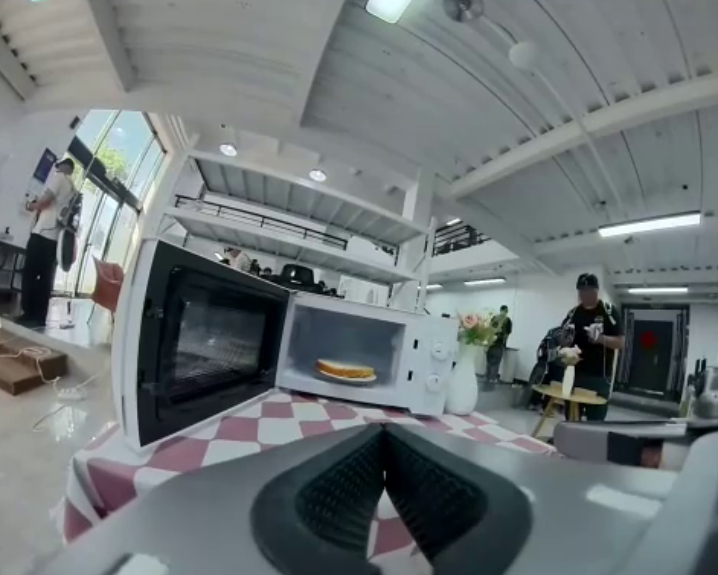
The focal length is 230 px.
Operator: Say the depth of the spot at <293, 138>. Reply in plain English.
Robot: It's 2.12 m away.
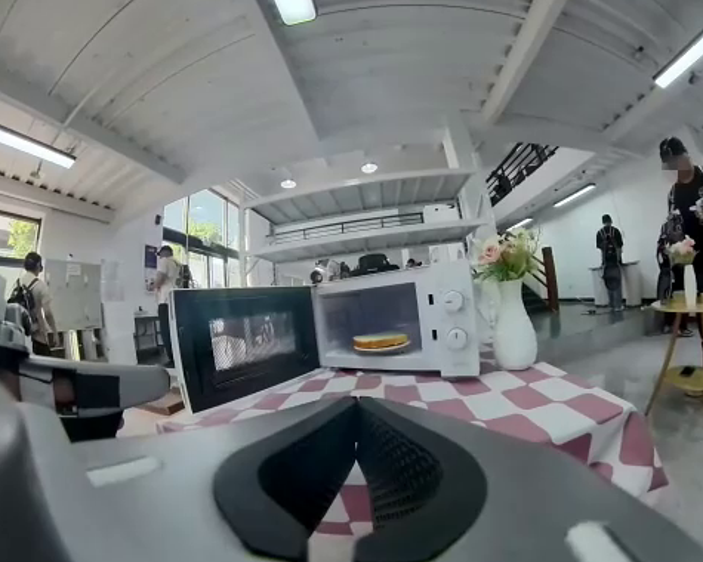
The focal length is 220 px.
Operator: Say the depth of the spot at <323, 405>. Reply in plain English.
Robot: It's 0.09 m away.
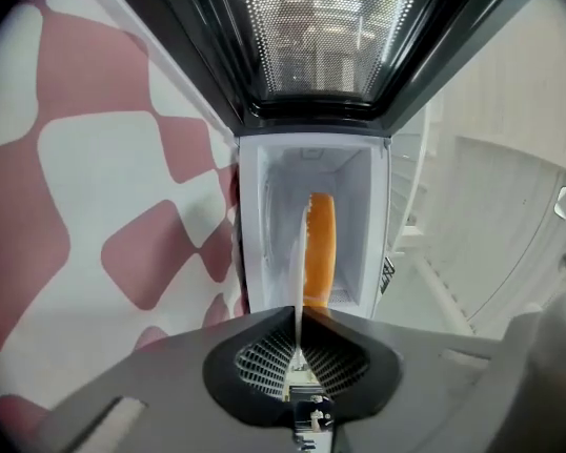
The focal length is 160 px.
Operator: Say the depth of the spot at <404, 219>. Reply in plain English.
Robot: It's 1.24 m away.
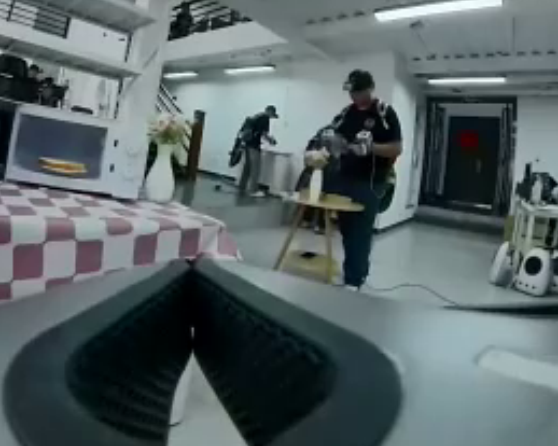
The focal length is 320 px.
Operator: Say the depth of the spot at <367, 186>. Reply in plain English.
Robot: It's 2.35 m away.
